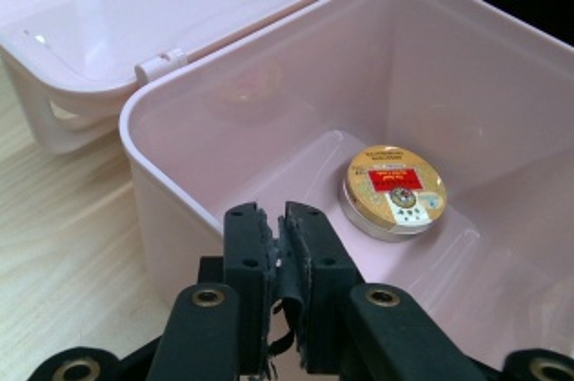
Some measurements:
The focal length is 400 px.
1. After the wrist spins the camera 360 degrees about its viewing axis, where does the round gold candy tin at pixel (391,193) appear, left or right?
Right.
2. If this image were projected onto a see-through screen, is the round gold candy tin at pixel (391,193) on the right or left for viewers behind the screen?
Left.
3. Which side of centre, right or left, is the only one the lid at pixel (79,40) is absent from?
Right.
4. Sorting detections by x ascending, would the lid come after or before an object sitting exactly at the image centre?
Before.
